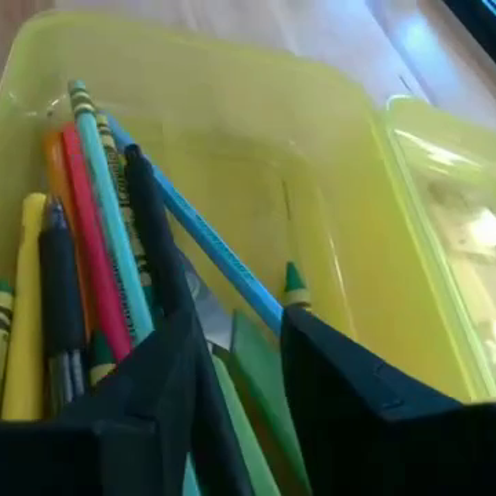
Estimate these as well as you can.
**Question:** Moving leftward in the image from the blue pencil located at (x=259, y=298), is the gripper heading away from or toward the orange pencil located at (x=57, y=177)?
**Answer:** toward

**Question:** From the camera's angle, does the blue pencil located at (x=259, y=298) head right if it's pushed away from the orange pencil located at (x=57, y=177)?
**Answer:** yes

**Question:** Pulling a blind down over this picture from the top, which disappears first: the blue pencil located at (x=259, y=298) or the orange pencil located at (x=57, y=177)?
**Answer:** the orange pencil

